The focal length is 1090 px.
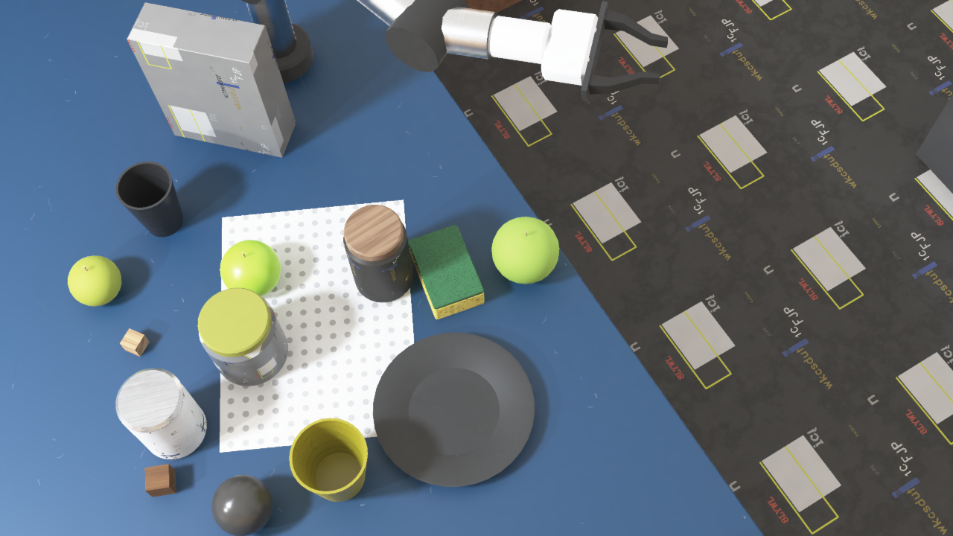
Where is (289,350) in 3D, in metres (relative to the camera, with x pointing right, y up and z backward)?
(-0.227, -0.100, -1.326)

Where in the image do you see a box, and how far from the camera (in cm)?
[214,78], 131.6 cm

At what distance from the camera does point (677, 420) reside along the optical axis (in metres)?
1.273

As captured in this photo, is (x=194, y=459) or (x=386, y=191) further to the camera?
(x=386, y=191)

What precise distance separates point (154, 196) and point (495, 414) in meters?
0.523

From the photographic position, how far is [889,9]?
2296 mm

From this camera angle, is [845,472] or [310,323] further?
[845,472]

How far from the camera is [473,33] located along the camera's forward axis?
1109 mm

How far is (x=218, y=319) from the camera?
123.5cm

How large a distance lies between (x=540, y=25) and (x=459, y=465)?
498mm

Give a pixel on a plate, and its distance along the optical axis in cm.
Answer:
(453, 409), 128.2 cm

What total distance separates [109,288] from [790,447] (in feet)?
3.827

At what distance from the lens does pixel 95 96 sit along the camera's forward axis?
1504 millimetres

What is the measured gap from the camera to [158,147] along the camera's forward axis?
57.62 inches

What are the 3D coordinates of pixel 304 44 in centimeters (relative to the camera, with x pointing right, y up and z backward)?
(-23.4, 30.5, -149.0)

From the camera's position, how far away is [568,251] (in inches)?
81.28

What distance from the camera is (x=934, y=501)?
183.4 centimetres

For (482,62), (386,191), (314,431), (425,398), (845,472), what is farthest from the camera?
(482,62)

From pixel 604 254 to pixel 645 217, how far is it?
0.113 metres
